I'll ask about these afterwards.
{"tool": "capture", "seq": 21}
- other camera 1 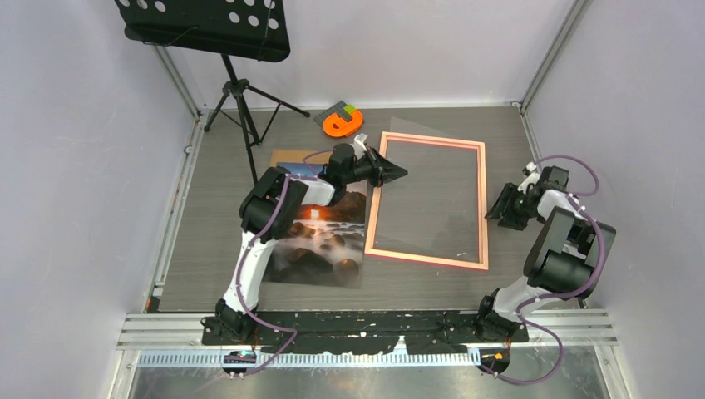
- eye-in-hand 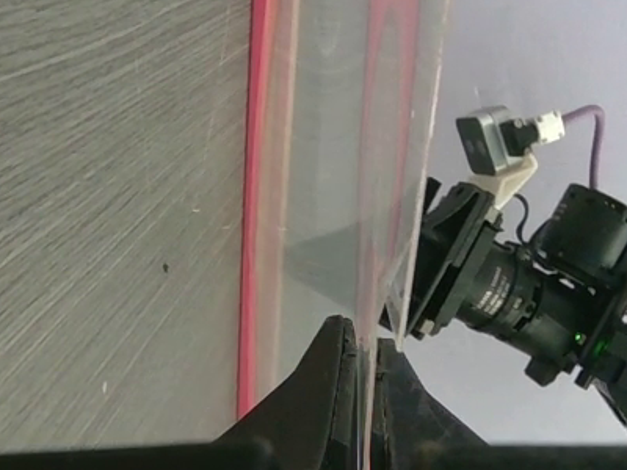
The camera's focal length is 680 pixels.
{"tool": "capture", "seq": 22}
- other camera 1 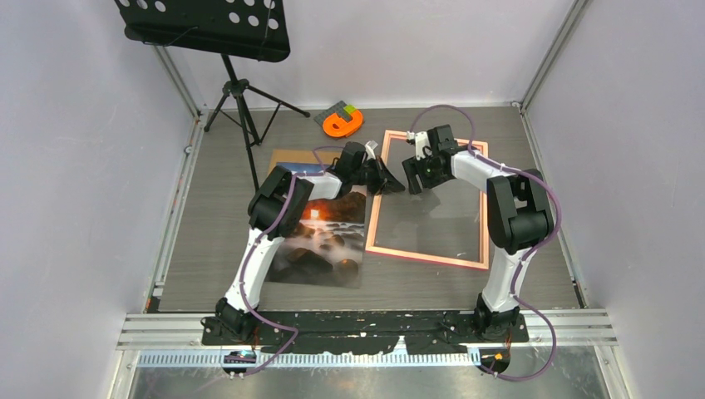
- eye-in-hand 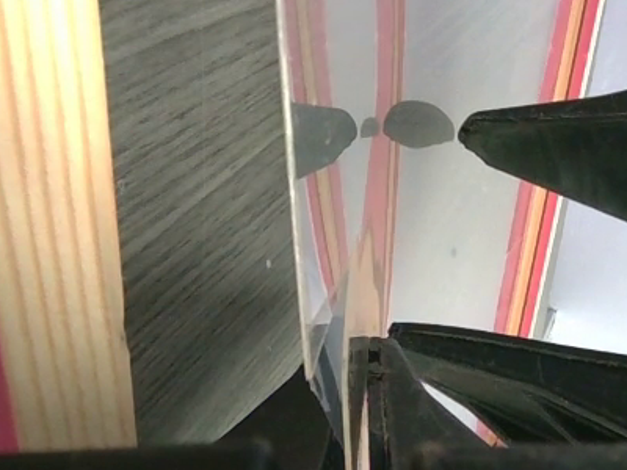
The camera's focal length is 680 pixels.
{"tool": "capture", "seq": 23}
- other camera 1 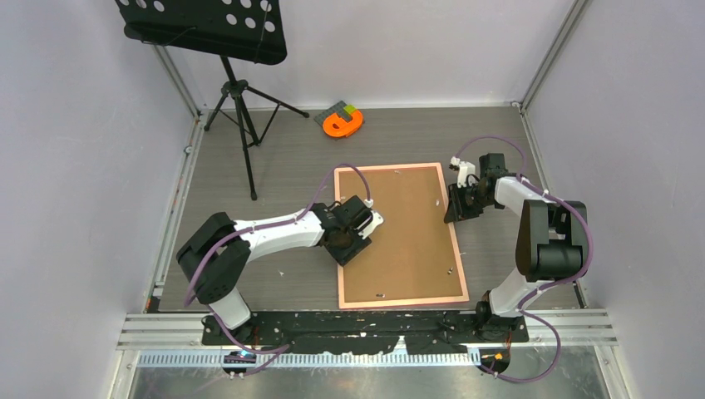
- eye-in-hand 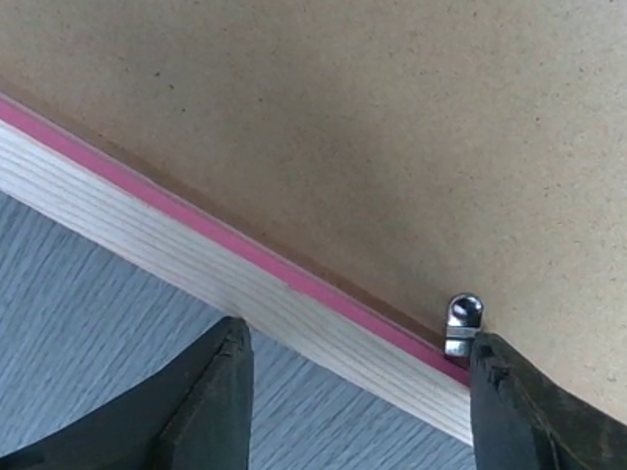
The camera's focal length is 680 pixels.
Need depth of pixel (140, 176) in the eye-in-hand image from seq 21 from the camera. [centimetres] 25.3
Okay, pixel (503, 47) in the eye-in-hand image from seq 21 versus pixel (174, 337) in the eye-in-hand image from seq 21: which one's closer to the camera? pixel (174, 337) in the eye-in-hand image from seq 21
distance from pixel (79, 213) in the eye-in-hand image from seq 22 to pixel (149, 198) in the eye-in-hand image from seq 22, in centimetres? 1.7
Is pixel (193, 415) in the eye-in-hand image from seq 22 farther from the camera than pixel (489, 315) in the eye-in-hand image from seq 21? No.
